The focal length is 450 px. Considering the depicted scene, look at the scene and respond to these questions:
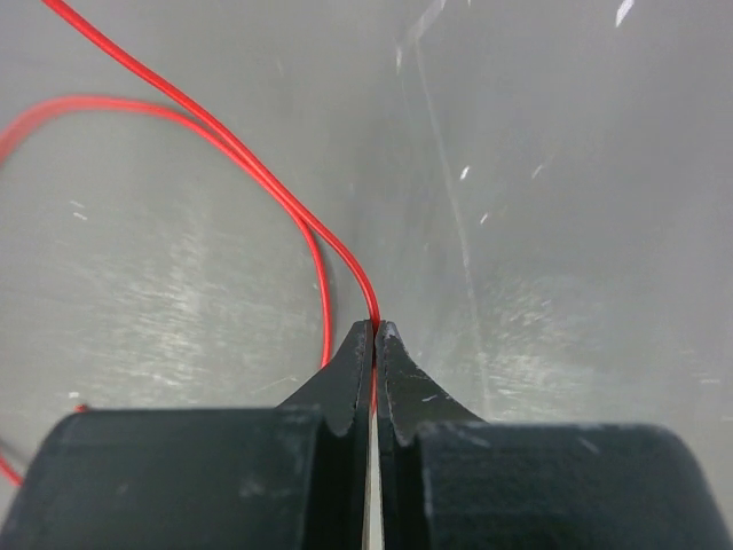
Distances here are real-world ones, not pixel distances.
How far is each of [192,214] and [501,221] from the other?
134 millimetres

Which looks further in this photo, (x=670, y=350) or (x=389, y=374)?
(x=670, y=350)

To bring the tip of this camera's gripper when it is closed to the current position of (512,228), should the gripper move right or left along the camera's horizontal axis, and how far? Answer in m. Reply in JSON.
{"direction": "right", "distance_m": 0.059}

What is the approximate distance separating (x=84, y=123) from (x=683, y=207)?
0.259 metres

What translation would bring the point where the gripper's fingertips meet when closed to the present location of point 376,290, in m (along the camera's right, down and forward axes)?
(0.001, -0.013, 0.048)

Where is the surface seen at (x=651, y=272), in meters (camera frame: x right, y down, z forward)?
(0.120, -0.002, 0.191)

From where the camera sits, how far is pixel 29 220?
0.653 ft

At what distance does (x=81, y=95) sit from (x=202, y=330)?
11.4 cm

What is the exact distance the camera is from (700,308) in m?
0.193

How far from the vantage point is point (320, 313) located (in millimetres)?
200

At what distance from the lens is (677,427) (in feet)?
0.658

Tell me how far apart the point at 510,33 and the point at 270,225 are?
12.7 cm

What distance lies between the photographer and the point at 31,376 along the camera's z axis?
0.209m

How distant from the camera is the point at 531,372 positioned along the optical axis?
0.200 metres

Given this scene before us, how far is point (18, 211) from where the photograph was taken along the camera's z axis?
19.9 cm

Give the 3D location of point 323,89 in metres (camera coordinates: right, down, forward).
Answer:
(-0.020, -0.078, 0.186)

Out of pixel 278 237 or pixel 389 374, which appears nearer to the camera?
pixel 389 374

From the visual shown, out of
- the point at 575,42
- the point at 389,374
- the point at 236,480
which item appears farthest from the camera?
the point at 575,42

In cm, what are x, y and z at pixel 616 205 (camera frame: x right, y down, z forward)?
(10.4, -3.0, 18.8)

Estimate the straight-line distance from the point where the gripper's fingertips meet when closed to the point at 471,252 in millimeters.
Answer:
67

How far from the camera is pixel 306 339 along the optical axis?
202mm

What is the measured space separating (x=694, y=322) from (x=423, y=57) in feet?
0.536

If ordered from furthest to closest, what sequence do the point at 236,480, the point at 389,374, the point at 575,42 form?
the point at 575,42 → the point at 389,374 → the point at 236,480

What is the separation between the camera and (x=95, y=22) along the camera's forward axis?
0.186 meters

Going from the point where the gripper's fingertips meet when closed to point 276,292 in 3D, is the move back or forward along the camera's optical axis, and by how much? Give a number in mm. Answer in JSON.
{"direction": "forward", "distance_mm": 50}

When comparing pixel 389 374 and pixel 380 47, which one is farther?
pixel 380 47

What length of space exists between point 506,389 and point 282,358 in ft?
0.336
